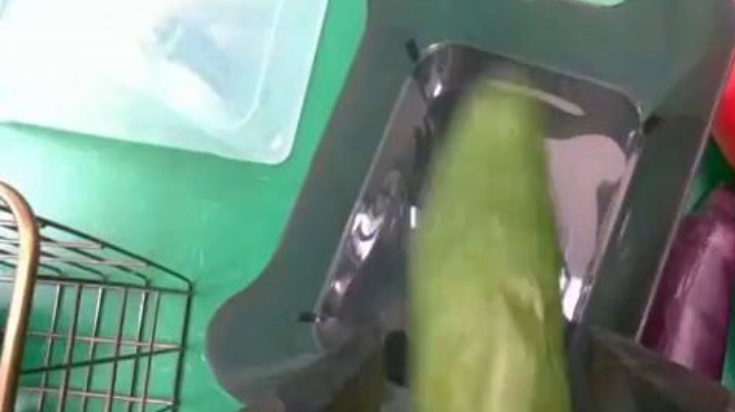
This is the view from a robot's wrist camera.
Which way should the gripper drift, left or right, to bump into the purple eggplant near (689, 287)? -> Right
From the camera's view, if the gripper moved a little rightward, would the space between it and the purple eggplant near (689, 287) get larger or smaller? -> Smaller
